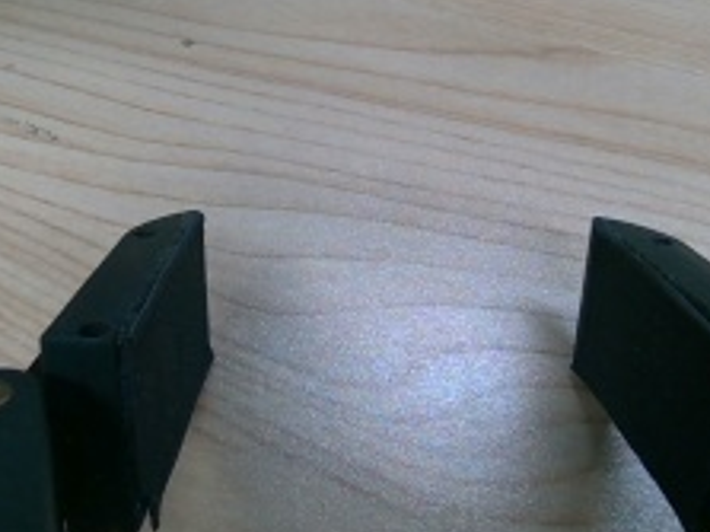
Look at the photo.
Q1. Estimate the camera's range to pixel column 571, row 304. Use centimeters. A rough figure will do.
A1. 11 cm

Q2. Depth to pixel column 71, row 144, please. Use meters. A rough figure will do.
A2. 0.12 m

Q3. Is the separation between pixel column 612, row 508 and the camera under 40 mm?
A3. No

